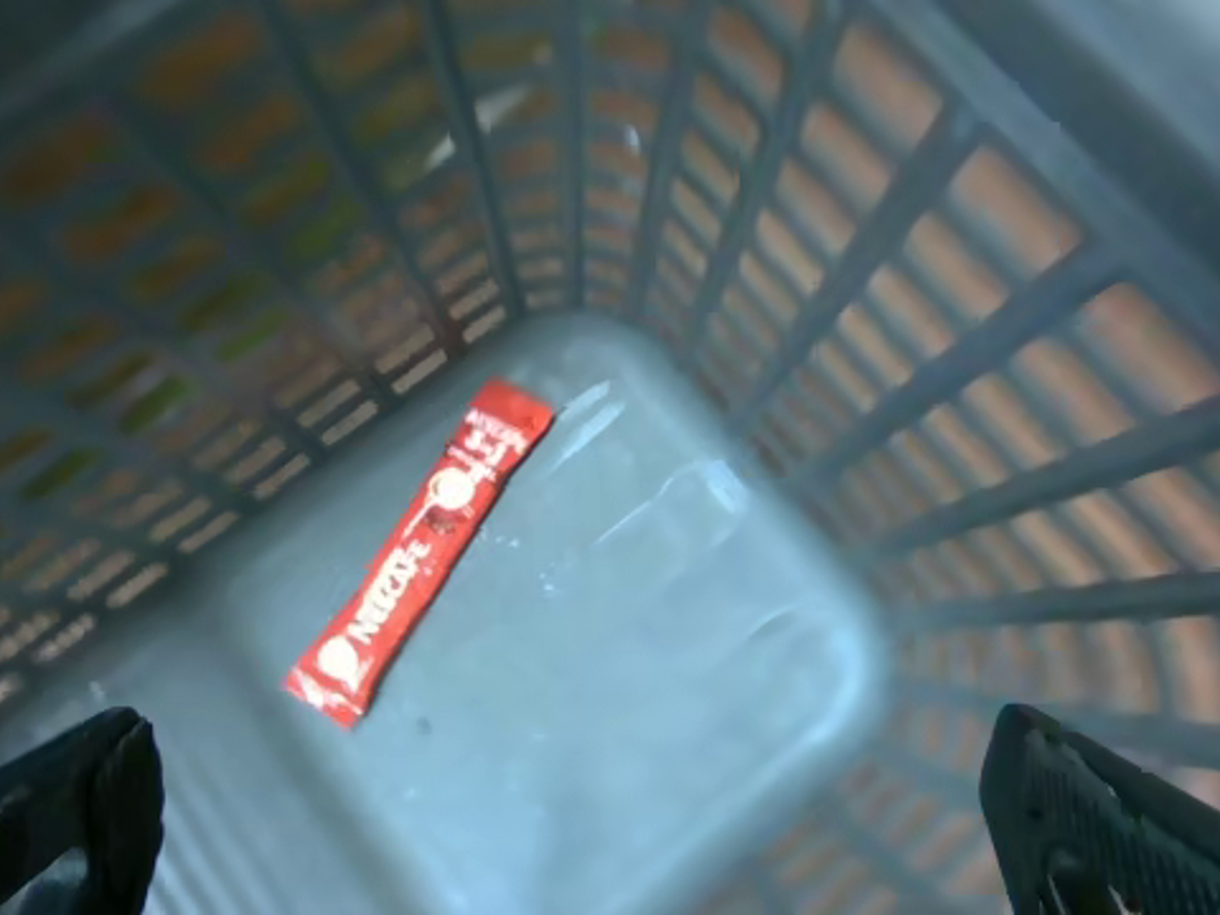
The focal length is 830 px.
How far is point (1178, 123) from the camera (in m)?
0.116
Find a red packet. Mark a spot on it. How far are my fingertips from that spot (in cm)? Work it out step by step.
Where the fingertips would meet: pixel (565, 752), depth ≈ 9.5 cm
Red packet: pixel (336, 672), depth ≈ 34.2 cm
Forward = object depth - fingertip depth = 34.2 - 9.5 = 24.7 cm
Right of the fingertips ≈ -9.7 cm
Down from the fingertips ≈ 5.4 cm
Total distance = √(forward² + right² + down²) = √(24.7² + (-9.7)² + 5.4²) = 27.1 cm
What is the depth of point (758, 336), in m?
0.268
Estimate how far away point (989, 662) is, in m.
0.255
